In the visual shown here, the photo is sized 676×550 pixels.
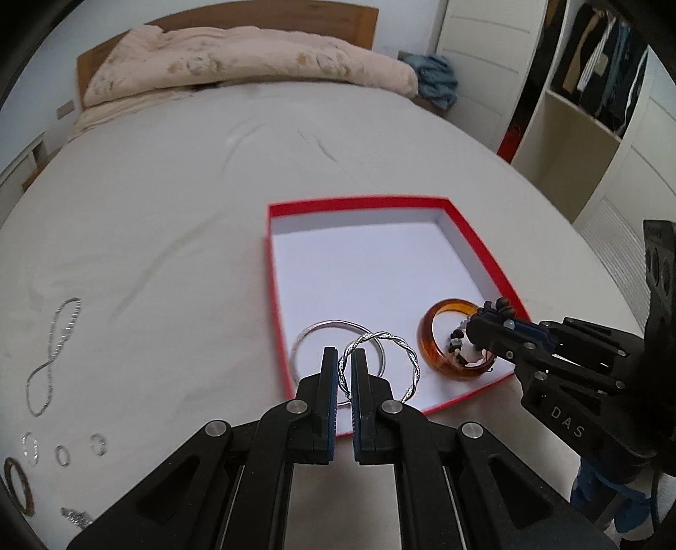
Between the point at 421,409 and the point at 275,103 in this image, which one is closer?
the point at 421,409

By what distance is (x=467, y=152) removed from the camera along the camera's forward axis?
54.8 centimetres

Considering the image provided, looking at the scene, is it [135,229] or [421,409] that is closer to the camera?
[421,409]

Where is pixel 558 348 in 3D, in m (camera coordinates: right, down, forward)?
(0.130, 0.036, 0.116)

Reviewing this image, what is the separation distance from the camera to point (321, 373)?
10.1 centimetres

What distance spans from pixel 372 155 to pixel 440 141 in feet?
0.924

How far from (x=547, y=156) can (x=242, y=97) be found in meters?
1.684

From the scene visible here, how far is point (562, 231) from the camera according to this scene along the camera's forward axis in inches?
15.93

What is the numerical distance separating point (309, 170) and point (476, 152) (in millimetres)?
501

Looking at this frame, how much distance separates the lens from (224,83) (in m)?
0.775

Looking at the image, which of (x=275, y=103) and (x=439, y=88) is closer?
(x=275, y=103)

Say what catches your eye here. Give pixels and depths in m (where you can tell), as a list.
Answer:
- twisted silver bangle (406, 360)
- white bed sheet (169, 212): 0.263 m
- red box (469, 233): 0.250 m
- silver chain (55, 351)

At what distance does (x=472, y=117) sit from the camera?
118.9 cm

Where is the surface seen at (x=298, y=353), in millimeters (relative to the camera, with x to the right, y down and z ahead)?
(-33, 47, 184)

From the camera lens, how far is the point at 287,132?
445 millimetres

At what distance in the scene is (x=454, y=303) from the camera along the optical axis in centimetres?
22.1

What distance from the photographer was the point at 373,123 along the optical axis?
1.811ft

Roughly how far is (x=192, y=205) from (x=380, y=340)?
0.272m
